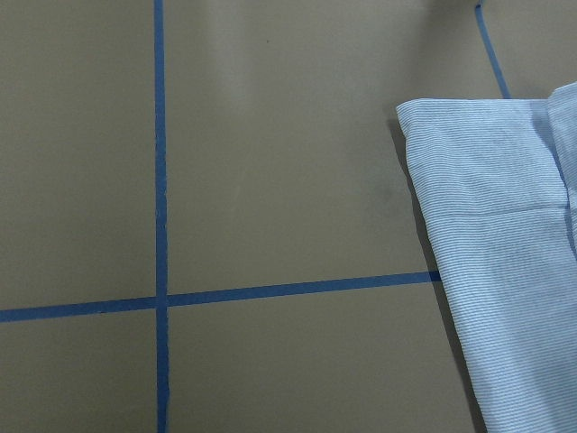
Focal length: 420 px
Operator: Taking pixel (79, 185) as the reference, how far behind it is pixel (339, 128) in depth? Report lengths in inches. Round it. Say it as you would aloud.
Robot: two inches
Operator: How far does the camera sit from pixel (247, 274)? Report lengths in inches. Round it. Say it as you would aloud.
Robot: fifteen inches
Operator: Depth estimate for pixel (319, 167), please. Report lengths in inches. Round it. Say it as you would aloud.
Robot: seventeen inches
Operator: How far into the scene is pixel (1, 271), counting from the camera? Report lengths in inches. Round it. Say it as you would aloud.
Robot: fourteen inches
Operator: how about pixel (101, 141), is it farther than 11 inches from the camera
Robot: yep
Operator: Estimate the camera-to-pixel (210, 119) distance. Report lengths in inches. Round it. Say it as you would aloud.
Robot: seventeen inches
